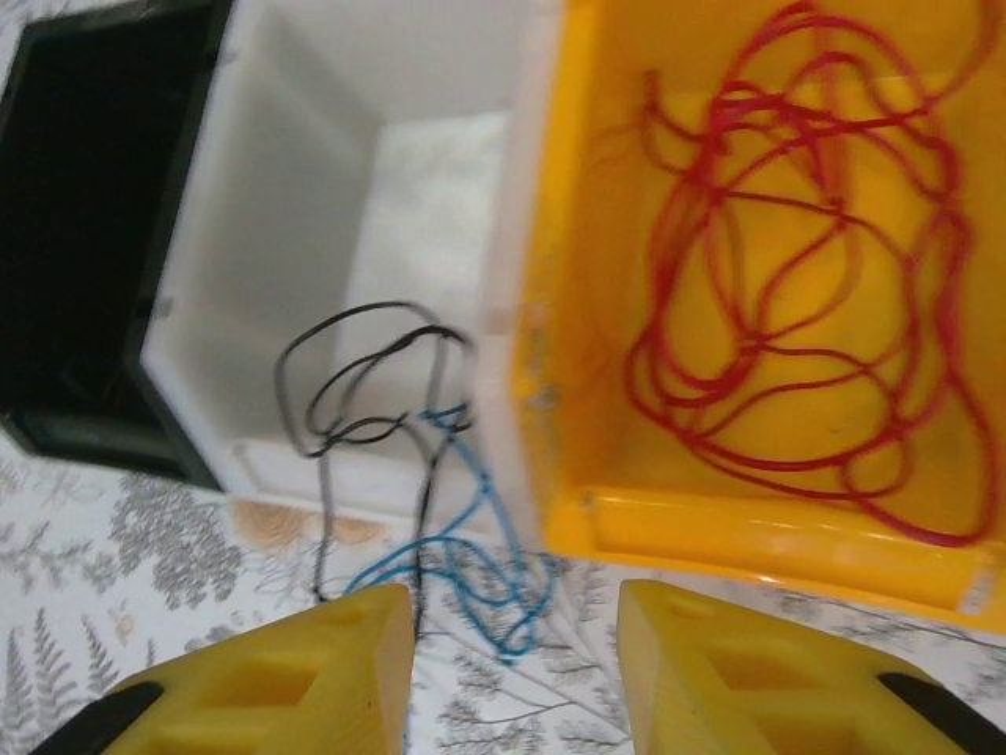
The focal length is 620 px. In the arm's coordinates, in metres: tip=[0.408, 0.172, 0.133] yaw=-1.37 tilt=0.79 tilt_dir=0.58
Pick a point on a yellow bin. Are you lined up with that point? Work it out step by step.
Yellow bin: at (739, 526)
Going straight down, the gripper lands at: (636, 579)
Error right in the picture ≈ 0.033 m
Error up in the picture ≈ 0.014 m
Picture right, in the arm's axes = (cos(yaw), sin(yaw)) = (cos(-1.37), sin(-1.37)) = (0.199, -0.980)
Picture up, in the arm's axes = (-sin(yaw), cos(yaw)) = (0.980, 0.199)
Move = error right * picture right + error up * picture up = 0.033 * (0.199, -0.980) + 0.014 * (0.980, 0.199) = (0.020, -0.030) m
New position = tip + move = (0.408, 0.172) + (0.020, -0.030) = (0.428, 0.142) m
Length of the move = sqrt(0.020^2 + (-0.030)^2) = 0.036 m
Lined up (within 0.02 m)? 0.036 >= 0.02, so no
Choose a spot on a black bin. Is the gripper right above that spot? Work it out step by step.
Black bin: at (95, 219)
Going straight down, the gripper lands at: (636, 579)
Error right in the picture ≈ -0.219 m
Error up in the picture ≈ 0.153 m
Picture right, in the arm's axes = (cos(yaw), sin(yaw)) = (cos(-1.37), sin(-1.37)) = (0.199, -0.980)
Picture up, in the arm's axes = (-sin(yaw), cos(yaw)) = (0.980, 0.199)
Move = error right * picture right + error up * picture up = -0.219 * (0.199, -0.980) + 0.153 * (0.980, 0.199) = (0.106, 0.245) m
New position = tip + move = (0.408, 0.172) + (0.106, 0.245) = (0.514, 0.417) m
Length of the move = sqrt(0.106^2 + 0.245^2) = 0.267 m
Lined up (within 0.02 m)? 0.267 >= 0.02, so no
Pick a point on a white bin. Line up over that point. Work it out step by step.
White bin: at (313, 173)
Going straight down, the gripper lands at: (636, 579)
Error right in the picture ≈ -0.107 m
Error up in the picture ≈ 0.151 m
Picture right, in the arm's axes = (cos(yaw), sin(yaw)) = (cos(-1.37), sin(-1.37)) = (0.199, -0.980)
Picture up, in the arm's axes = (-sin(yaw), cos(yaw)) = (0.980, 0.199)
Move = error right * picture right + error up * picture up = -0.107 * (0.199, -0.980) + 0.151 * (0.980, 0.199) = (0.127, 0.135) m
New position = tip + move = (0.408, 0.172) + (0.127, 0.135) = (0.535, 0.307) m
Length of the move = sqrt(0.127^2 + 0.135^2) = 0.185 m
Lined up before moving (within 0.02 m)? 0.185 >= 0.02, so no
